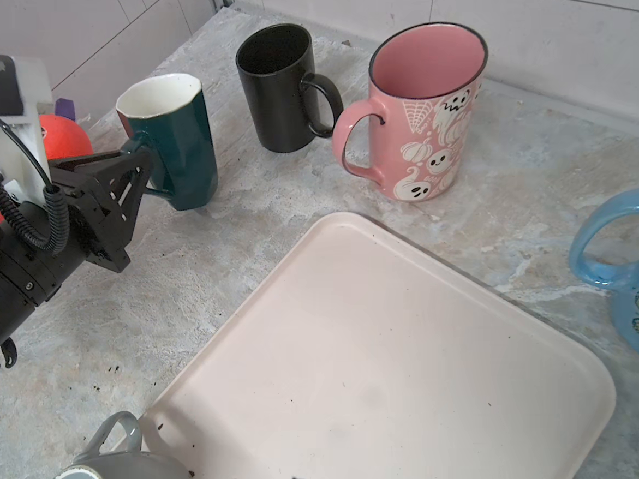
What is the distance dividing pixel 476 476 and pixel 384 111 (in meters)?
0.272

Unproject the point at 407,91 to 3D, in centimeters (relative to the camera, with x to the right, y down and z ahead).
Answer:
(7.8, -12.5, 37.5)

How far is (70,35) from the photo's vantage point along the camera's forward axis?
56.2 cm

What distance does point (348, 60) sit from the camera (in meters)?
0.547

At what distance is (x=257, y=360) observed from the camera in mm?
333

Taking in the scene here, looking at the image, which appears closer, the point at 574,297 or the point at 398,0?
the point at 574,297

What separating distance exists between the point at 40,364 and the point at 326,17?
584mm

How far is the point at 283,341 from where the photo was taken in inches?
13.44

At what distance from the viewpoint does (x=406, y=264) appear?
37.2 centimetres

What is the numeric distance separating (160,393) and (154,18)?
0.609 meters

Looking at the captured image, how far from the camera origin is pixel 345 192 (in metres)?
0.431

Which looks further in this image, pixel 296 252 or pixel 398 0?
pixel 398 0

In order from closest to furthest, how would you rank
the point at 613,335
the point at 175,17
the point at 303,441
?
the point at 303,441 < the point at 613,335 < the point at 175,17

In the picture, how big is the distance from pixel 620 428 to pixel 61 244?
412 mm

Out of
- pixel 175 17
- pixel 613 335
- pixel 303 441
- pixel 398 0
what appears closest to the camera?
pixel 303 441

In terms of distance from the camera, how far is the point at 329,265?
38.0 cm

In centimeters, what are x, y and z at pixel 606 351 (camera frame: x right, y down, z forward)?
(22.0, 8.4, 31.4)

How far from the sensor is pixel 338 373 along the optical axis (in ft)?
1.050

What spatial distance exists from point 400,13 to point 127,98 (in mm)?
347

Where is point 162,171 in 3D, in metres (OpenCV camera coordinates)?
(-0.155, -0.062, 0.350)

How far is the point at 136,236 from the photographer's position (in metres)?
0.437

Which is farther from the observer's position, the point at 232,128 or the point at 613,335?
the point at 232,128

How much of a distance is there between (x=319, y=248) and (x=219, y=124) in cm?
25.3
